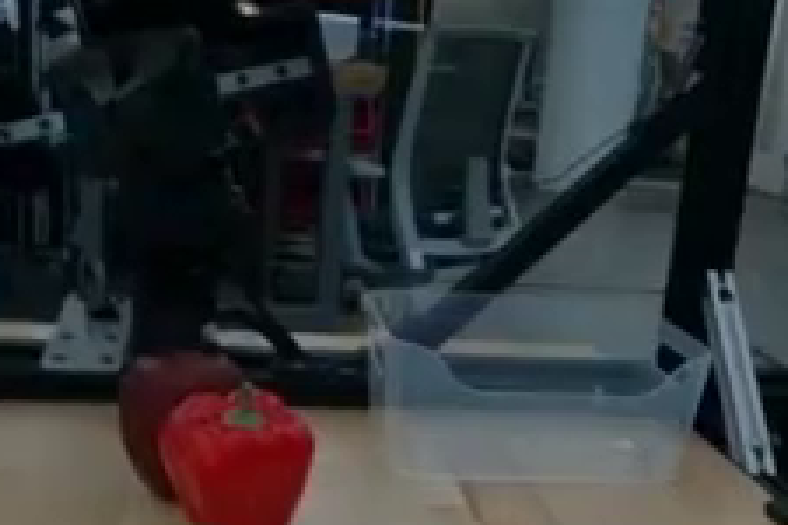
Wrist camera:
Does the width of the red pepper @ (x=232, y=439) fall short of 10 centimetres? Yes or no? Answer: Yes
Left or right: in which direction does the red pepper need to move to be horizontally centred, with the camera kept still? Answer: Right
